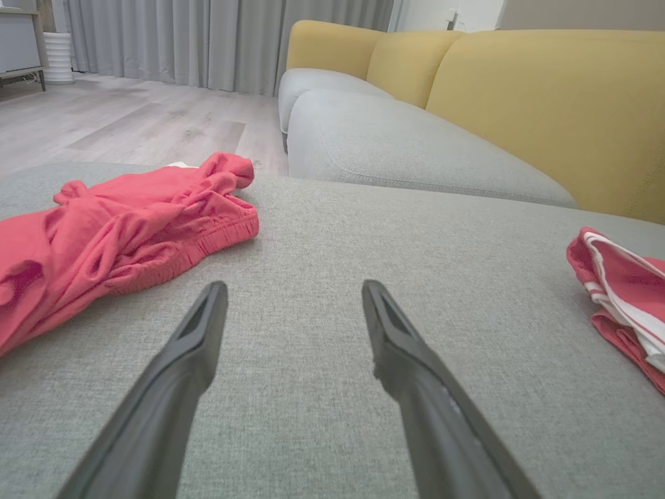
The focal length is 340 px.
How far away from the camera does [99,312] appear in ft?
0.59

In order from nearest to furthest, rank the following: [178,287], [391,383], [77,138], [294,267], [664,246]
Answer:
[391,383] → [178,287] → [294,267] → [664,246] → [77,138]

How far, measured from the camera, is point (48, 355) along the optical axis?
0.15 meters

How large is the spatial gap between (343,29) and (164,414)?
2.94 m

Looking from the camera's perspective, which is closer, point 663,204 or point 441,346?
point 441,346

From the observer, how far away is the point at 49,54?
2.26 metres

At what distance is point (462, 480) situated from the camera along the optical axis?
56mm

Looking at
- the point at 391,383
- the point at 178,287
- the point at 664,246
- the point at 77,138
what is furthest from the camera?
the point at 77,138

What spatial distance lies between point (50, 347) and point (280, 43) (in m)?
3.69

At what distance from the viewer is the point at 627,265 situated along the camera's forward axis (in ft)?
0.85

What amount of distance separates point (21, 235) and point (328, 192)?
28.8 cm

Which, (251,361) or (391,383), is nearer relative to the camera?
(391,383)

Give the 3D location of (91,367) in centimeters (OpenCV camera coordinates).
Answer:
(-12.0, 5.9, 15.3)

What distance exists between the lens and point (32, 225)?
0.592 ft

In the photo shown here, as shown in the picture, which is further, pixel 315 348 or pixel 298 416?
pixel 315 348

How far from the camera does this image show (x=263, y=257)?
253mm

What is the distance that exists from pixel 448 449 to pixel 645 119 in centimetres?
90.8

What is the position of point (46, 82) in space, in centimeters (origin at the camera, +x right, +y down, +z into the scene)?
(-218.1, -129.3, 234.9)

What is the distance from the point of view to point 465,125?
1308mm

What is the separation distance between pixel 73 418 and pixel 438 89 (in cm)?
170.8

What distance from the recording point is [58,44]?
7.569ft

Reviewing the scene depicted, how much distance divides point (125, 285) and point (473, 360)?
0.21m

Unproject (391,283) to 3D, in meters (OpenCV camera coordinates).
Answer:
(0.042, 0.026, 0.255)
